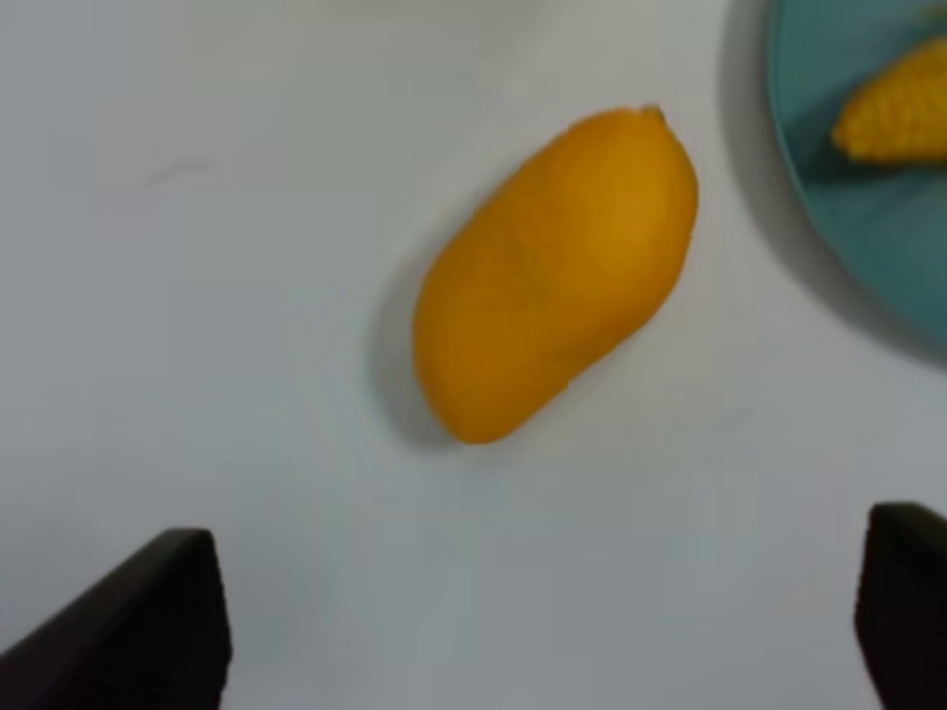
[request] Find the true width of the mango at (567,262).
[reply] Approximately 6.8 centimeters
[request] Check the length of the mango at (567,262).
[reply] Approximately 11.8 centimeters
